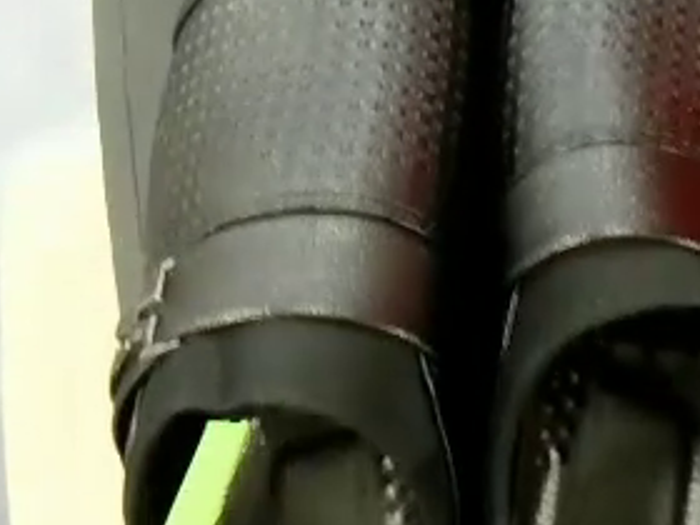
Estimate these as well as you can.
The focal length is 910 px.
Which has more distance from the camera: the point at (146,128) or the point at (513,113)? the point at (146,128)
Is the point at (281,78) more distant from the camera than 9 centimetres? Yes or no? yes
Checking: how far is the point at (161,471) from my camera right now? roughly 16.0 centimetres
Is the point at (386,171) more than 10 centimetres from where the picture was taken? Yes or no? yes
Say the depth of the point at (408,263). roughly 16.6 centimetres
